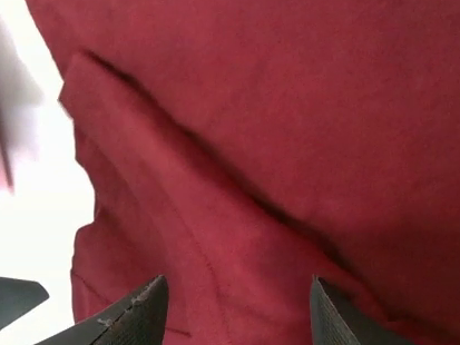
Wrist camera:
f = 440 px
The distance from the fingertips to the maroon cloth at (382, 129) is 7cm.
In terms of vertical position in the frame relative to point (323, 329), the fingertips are further up.
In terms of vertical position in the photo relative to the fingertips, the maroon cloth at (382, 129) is further up.
